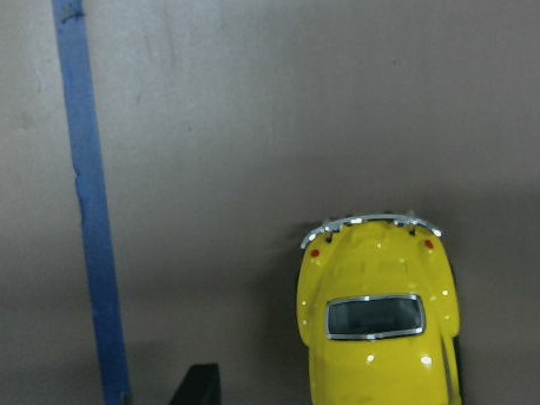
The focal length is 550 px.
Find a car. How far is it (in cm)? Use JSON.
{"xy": [379, 319], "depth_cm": 14.3}
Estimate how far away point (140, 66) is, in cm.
17.5
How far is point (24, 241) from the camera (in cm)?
18.6
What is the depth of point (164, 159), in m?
0.178
